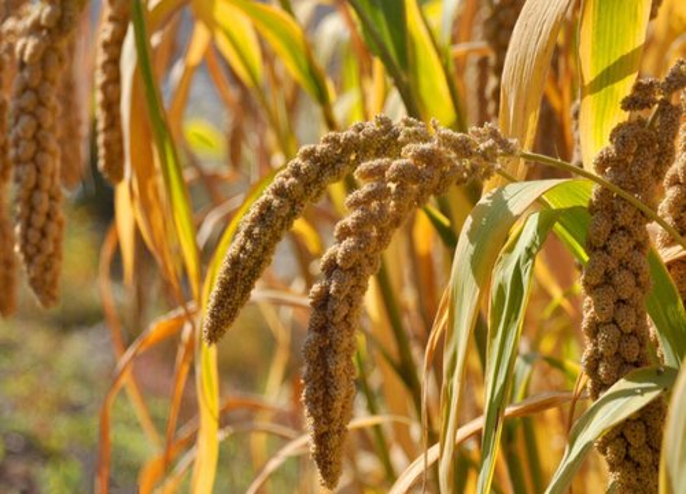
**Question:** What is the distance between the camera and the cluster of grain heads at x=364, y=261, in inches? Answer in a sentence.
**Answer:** Along the camera's viewing axis, the cluster of grain heads at x=364, y=261 is 30.3 inches out.

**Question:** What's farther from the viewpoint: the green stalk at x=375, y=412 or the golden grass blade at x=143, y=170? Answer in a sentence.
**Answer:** Between the green stalk at x=375, y=412 and the golden grass blade at x=143, y=170, the more distant from the lens is the green stalk.

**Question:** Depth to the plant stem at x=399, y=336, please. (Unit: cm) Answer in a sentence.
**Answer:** The distance from the camera to the plant stem at x=399, y=336 is 118.0 centimeters.

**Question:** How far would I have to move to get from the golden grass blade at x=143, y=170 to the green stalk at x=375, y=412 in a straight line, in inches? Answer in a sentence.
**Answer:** A string stretched from the golden grass blade at x=143, y=170 to the green stalk at x=375, y=412 would measure 11.6 inches.

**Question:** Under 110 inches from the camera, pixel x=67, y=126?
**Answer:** yes

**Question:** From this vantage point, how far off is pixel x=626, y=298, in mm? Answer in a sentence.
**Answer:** Pixel x=626, y=298 has a depth from the camera of 795 millimeters.

